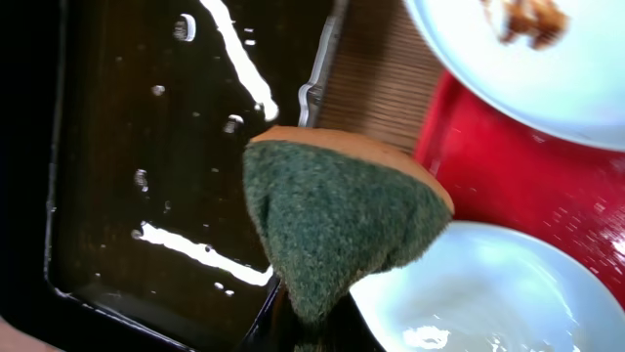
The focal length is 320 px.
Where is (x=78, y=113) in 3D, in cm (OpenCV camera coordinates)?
(-15.9, -4.2, 21.2)

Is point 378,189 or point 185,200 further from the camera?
point 185,200

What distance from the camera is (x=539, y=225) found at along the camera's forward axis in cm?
16.4

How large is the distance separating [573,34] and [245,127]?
0.164m

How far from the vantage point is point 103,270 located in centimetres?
23.1

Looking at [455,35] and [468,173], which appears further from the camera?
[468,173]

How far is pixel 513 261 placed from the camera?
5.95 inches

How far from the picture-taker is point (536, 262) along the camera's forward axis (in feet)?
0.485

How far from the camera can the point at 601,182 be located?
0.154 metres

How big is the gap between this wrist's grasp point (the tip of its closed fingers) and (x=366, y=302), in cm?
8.9

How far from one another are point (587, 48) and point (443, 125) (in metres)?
0.064

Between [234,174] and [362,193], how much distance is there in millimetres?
136

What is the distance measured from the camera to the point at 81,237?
0.229m

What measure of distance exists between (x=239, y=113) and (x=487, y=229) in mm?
145

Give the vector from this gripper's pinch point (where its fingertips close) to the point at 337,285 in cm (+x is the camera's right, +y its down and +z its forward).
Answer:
(0.6, -0.9, -2.4)

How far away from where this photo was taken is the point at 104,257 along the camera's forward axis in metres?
0.229

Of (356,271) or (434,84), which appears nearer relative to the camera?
(356,271)

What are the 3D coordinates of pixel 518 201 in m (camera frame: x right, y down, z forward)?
(0.107, 0.013, 0.164)

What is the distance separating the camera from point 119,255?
22.6 cm

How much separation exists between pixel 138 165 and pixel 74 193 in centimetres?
5.8

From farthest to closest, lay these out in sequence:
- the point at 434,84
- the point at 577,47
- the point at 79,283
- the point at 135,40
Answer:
1. the point at 79,283
2. the point at 135,40
3. the point at 434,84
4. the point at 577,47

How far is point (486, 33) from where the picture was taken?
13.7cm

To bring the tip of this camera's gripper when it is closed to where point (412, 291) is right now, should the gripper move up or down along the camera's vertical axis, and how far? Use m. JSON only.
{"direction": "down", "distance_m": 0.028}

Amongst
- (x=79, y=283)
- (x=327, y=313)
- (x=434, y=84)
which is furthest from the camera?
(x=79, y=283)

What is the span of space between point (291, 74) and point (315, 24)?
0.095 feet

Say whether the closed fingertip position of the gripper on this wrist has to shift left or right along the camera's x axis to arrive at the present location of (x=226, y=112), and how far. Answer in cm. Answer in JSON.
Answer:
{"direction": "left", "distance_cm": 5.1}

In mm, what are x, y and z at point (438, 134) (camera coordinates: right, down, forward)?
(66, -22, 165)
